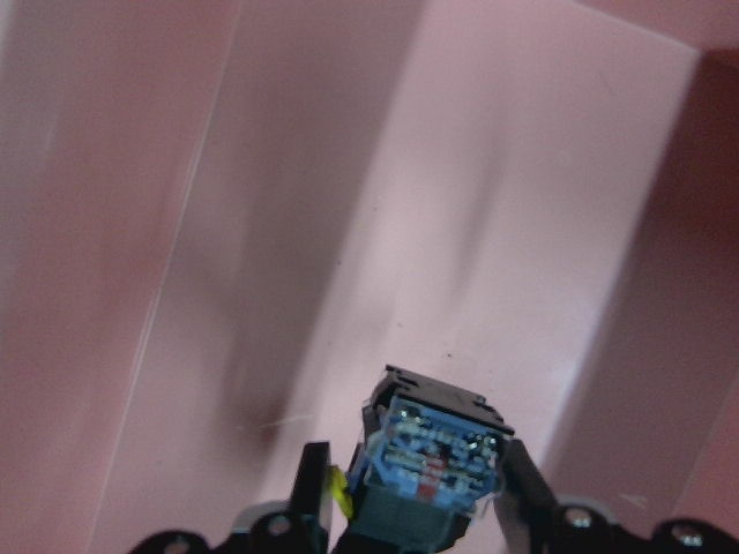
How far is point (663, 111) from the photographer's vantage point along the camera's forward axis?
7.44 inches

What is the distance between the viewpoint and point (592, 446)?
20.7 cm

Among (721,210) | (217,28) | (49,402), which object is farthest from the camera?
(721,210)

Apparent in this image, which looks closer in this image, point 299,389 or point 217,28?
point 217,28

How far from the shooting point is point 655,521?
0.212m

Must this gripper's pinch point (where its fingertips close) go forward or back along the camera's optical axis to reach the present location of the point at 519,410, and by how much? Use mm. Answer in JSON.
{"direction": "forward", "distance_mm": 44}

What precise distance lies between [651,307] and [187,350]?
0.565ft

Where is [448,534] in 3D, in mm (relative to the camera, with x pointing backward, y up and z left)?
(-135, -65, -20)

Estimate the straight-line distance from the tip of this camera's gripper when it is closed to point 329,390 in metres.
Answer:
0.051

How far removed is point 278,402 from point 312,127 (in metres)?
0.101

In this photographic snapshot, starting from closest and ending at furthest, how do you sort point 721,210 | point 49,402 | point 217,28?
1. point 49,402
2. point 217,28
3. point 721,210

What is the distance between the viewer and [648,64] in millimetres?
186

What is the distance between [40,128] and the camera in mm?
106

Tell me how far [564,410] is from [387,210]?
102 mm

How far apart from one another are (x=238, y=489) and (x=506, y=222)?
14.2 centimetres

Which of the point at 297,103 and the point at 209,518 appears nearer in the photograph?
the point at 297,103

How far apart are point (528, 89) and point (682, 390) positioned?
0.419 feet

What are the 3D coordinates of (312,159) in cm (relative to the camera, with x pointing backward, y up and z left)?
(-18.8, 4.2, 2.1)

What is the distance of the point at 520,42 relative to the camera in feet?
0.605

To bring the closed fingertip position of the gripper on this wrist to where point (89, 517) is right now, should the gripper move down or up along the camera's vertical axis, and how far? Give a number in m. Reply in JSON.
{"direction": "down", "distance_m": 0.033}

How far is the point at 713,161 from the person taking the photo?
192 millimetres

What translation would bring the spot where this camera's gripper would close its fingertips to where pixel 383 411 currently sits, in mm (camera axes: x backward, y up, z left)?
(20, 23, 9)

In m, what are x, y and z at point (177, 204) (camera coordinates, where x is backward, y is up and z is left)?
(-0.187, 0.026, 0.068)

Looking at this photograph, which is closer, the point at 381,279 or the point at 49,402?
the point at 49,402

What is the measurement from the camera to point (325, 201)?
19.0 centimetres

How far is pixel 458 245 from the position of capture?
194 mm

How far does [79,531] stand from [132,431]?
42 millimetres
